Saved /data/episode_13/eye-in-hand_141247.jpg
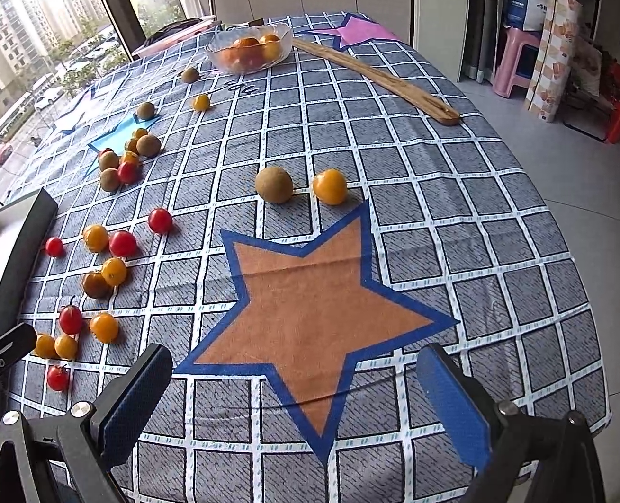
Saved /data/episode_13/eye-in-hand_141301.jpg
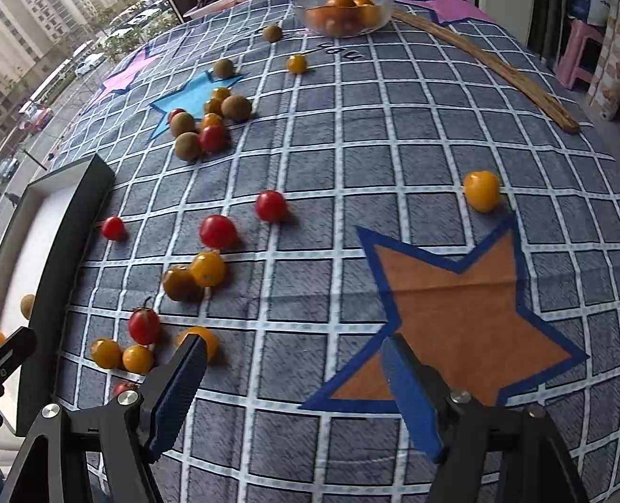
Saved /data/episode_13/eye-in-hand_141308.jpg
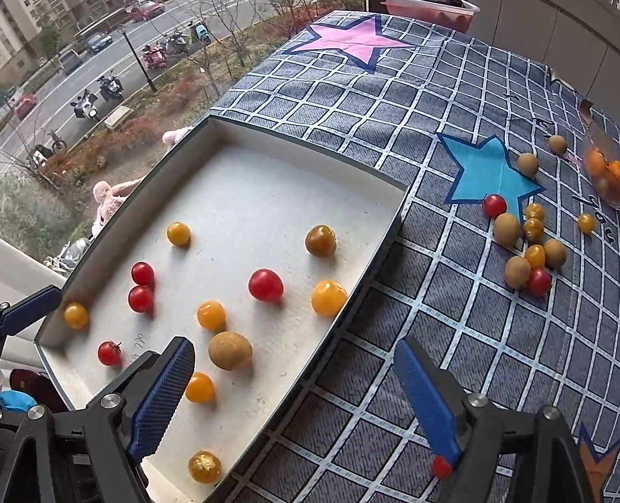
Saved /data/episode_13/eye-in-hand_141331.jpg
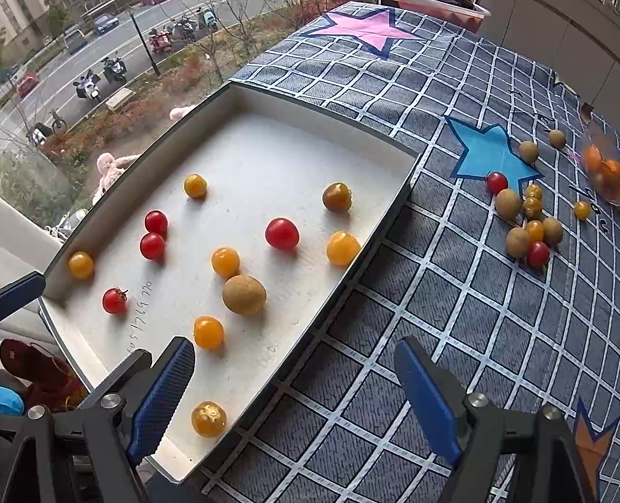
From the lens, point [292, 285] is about 205 mm away.
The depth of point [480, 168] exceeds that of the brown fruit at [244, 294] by 74 mm.
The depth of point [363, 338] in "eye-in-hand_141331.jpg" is 191 mm.
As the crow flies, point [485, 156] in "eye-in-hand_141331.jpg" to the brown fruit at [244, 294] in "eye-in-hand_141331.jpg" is 275 mm.
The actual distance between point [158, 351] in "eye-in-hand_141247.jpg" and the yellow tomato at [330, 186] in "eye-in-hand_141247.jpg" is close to 148 mm.
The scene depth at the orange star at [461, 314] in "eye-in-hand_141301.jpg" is 137 mm.
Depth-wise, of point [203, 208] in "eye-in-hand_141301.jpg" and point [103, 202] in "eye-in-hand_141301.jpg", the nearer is point [203, 208] in "eye-in-hand_141301.jpg".
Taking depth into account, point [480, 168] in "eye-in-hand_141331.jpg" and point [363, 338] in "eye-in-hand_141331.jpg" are 209 mm apart.
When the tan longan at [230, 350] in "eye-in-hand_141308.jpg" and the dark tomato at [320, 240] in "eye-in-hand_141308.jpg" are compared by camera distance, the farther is the dark tomato.
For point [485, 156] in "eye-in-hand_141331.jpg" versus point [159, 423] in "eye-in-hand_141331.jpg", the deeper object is point [485, 156] in "eye-in-hand_141331.jpg".
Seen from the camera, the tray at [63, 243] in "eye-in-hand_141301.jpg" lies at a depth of 197 mm.
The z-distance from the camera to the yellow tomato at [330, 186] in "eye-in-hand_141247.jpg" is 195 mm.
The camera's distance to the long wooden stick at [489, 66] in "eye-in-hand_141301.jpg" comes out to 217 mm.
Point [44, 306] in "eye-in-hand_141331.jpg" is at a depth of 172 mm.
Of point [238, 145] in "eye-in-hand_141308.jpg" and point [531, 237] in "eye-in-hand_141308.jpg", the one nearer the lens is point [531, 237] in "eye-in-hand_141308.jpg".
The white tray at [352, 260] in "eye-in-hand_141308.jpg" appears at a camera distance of 219 mm.
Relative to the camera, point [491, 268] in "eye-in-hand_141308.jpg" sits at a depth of 208 mm.
